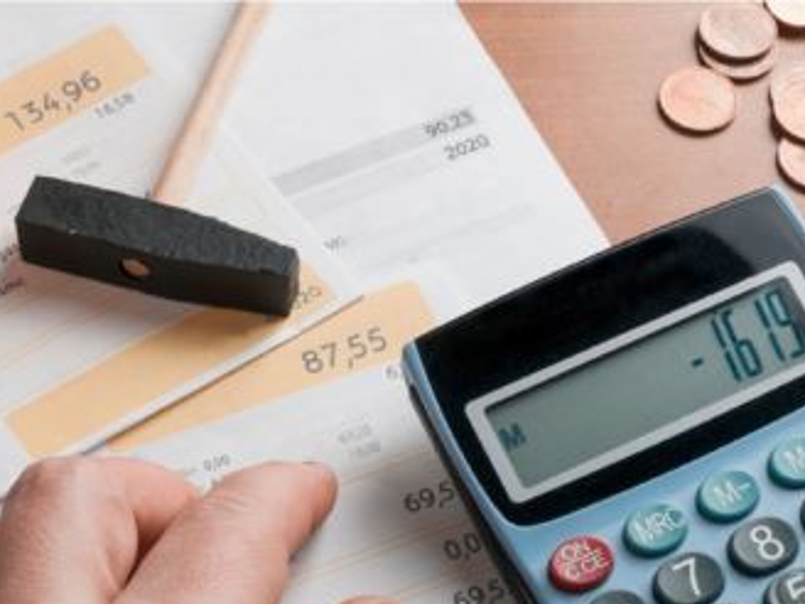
Distance of point (440, 305) from the lens, in cm? Number only.
58.0
Work out how far point (364, 18) is from the camera's viewpoint. [cm] Number only.
63.2
Please tell me the depth of the calculator display screen at (654, 381) as seen from the camera. [cm] Number only.
54.0
How distant is the coin at (698, 99) from the calculator display screen at (654, 381), in cm? Number only.
10.7
Kindly provide the distance between point (776, 308) and point (668, 457). [cm] Number only.
4.5
the depth at point (776, 308), in cm? Number only.
54.5
